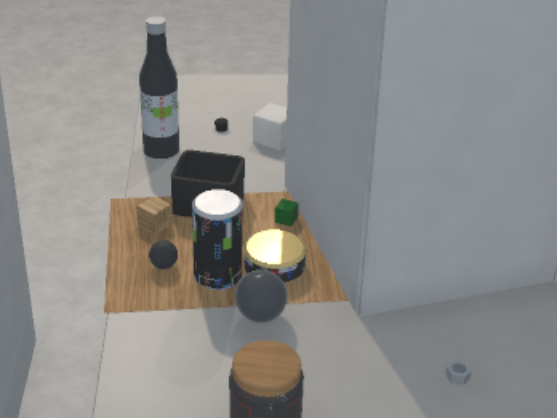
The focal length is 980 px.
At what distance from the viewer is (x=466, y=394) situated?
3.843 ft

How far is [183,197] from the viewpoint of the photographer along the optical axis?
143.5cm

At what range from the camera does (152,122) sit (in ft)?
5.08

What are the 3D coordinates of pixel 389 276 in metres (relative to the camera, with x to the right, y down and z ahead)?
(0.141, 0.084, 1.257)

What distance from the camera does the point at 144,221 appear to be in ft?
4.64

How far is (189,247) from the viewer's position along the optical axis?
139.1cm

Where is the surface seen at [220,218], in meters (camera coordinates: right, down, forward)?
(-0.075, 0.012, 1.246)

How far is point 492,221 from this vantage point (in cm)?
125.6

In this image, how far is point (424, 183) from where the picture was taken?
1.19 m

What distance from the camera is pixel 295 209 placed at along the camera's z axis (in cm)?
143.5
